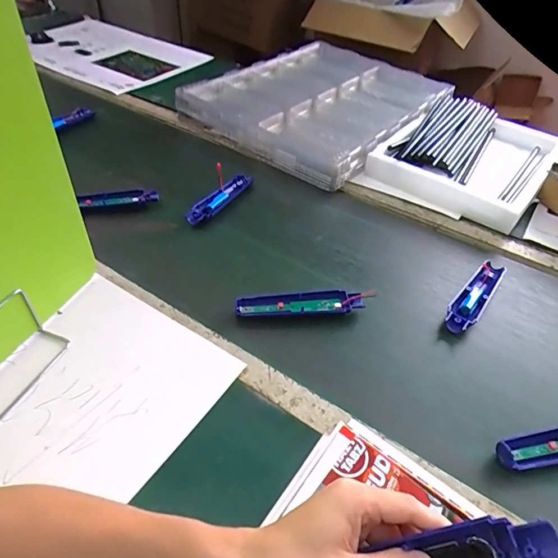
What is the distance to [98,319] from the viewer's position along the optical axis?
53.0 centimetres

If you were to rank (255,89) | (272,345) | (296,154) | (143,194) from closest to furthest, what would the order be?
(272,345) < (143,194) < (296,154) < (255,89)

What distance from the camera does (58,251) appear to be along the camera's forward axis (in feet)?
1.730

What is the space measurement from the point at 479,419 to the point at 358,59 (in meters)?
1.070

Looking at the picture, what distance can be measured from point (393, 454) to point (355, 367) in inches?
5.18

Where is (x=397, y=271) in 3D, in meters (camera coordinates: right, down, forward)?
(0.185, -0.012, 0.661)

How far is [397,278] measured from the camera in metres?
0.652

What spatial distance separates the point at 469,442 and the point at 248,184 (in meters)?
0.538

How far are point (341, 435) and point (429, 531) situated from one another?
6.33 inches

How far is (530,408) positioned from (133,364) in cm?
45.2

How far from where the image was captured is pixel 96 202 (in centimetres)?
69.3

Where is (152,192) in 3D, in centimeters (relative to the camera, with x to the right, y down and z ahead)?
(-21.1, -14.3, 70.8)

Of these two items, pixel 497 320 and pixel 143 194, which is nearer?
pixel 497 320

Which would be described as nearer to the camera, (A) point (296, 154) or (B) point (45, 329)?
(B) point (45, 329)

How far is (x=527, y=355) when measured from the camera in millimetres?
542

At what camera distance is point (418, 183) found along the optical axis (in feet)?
2.506

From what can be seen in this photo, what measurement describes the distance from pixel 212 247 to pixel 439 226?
0.388 meters

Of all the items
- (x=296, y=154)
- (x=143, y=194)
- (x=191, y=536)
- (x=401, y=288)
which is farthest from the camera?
(x=296, y=154)

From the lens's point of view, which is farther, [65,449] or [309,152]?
[309,152]

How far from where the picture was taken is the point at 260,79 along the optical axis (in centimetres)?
106.9

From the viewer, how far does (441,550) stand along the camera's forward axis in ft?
0.885

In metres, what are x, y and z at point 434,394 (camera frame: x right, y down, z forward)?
(0.185, 0.138, 0.506)

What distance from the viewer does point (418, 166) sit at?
0.815 m
